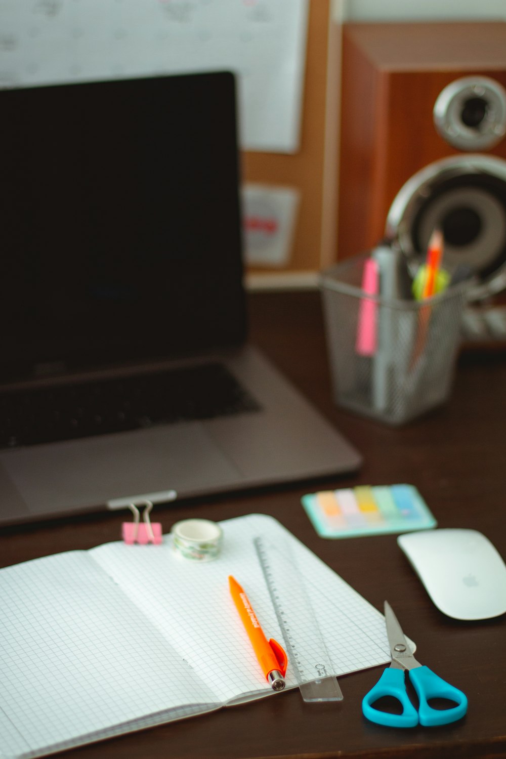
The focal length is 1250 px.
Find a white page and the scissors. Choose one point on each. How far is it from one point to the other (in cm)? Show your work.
White page: at (217, 615), depth ≈ 87.3 cm
Scissors: at (419, 683), depth ≈ 80.5 cm
Difference in the image plane ≈ 13.6 cm
Depth difference = 87.3 - 80.5 = 6.8 cm
Distance = √(difference in the image plane² + depth difference²) = √(13.6² + 6.8²) = 15.2 cm
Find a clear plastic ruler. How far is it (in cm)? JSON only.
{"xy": [297, 623], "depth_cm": 86.8}
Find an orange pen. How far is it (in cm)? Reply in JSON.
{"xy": [258, 640], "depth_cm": 83.5}
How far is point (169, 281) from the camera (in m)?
1.207
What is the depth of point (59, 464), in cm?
102.1
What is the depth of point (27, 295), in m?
1.146
